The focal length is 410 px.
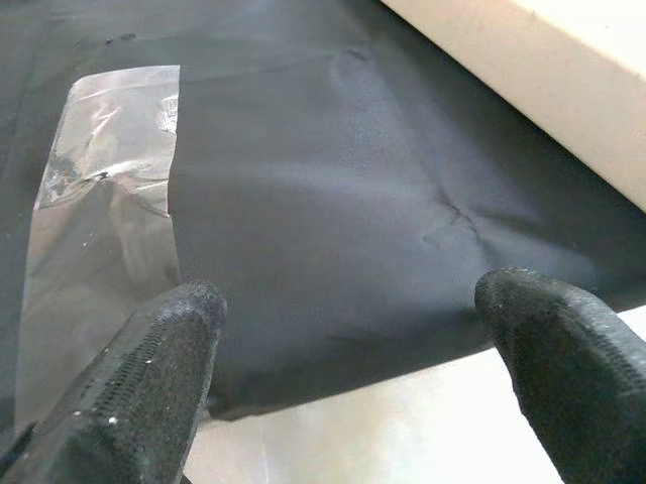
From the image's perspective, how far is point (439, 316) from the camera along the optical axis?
0.356 ft

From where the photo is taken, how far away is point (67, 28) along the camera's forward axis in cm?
23.3

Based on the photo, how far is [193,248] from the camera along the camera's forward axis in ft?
0.41

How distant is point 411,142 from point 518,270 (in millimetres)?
69

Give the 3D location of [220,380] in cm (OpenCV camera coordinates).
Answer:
(-2.7, 3.5, 10.4)

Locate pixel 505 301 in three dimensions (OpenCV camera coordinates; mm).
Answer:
(38, 13, 89)

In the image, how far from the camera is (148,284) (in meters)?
0.12

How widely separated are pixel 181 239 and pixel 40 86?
0.459ft

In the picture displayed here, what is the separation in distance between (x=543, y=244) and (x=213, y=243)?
95 millimetres

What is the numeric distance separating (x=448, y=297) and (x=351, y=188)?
0.05 meters

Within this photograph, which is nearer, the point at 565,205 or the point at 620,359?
the point at 620,359

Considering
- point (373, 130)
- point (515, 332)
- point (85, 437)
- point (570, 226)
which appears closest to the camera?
point (85, 437)

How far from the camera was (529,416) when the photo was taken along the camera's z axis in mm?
79

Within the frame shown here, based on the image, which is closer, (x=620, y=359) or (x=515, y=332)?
(x=620, y=359)

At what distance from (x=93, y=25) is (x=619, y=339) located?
28.1 centimetres

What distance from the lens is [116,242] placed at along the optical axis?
12.8 cm

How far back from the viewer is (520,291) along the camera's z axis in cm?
8.5

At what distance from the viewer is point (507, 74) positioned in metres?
0.14

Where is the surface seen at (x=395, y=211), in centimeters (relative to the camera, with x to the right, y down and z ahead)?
(2.0, -0.9, 12.7)

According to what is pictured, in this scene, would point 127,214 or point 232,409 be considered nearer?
point 232,409

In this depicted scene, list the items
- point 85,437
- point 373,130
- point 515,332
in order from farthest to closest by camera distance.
point 373,130 > point 515,332 > point 85,437

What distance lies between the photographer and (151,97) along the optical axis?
0.579ft

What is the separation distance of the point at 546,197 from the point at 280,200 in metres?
0.08
